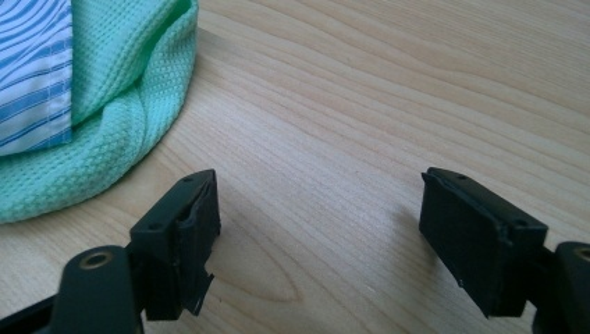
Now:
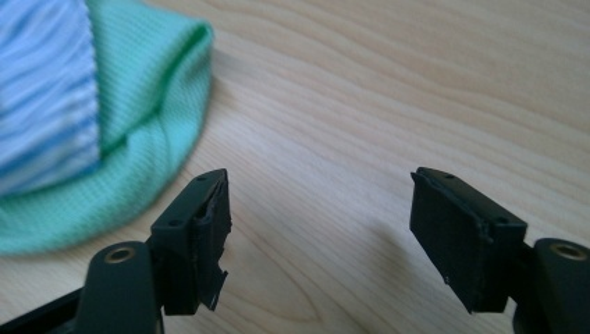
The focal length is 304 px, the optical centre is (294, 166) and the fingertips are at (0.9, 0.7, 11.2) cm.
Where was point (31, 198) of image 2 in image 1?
out of view
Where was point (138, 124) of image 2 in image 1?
[116, 96]
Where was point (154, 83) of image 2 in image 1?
[135, 54]
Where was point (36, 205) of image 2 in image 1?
out of view
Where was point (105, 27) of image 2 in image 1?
out of view
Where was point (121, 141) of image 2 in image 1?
[96, 112]
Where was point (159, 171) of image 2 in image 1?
[134, 143]
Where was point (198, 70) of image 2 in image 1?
[182, 44]
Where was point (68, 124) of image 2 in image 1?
[39, 90]
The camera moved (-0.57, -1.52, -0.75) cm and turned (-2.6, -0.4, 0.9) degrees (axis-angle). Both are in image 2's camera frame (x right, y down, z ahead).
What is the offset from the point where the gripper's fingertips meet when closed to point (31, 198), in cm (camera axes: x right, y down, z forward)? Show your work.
Same point in image 1: out of view, so can't triangulate
Depth ≈ 11.8 cm
Right of the camera = (x − centre x) × depth / focal length = (31 − 294) × 11.8 / 304 = -10.2 cm
Down from the camera = (y − centre y) × depth / focal length = (198 − 166) × 11.8 / 304 = 1.2 cm
From the fingertips = (right, down, depth) − fingertips = (-10.2, 1.2, 11.8) − (0.9, 0.7, 11.2) = (-11.1, 0.5, 0.6) cm
Would closing now pinch that exact spot? no
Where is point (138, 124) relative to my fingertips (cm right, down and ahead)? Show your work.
Same point in image 1: (116, 96)
Lens distortion: small
Corrected for the turn = (116, 96) rotated by (2.6, 0.4, -0.9) degrees = (116, 84)
Shift in y = 84 − 124 = -40 px
Pixels from centre = 84 − 166 = -82 px
Depth = (focal length × move down − pixels from centre × move ahead) / shift = (304 × (-1.52) − (-82) × (-0.75)) / (-40) = (-462.08 − 61.5) / (-40) = -523.58 / (-40) = 13.1 cm
Right of the camera = (x − centre x) × depth / focal length = (138 − 294) × 13.1 / 304 = -6.7 cm
Down from the camera = (y − centre y) × depth / focal length = (124 − 166) × 13.1 / 304 = -1.8 cm
From the fingertips = (right, down, depth) − fingertips = (-6.7, -1.8, 13.1) − (0.9, 0.7, 11.2) = (-7.6, -2.5, 1.9) cm
Would closing now pinch that exact spot? no
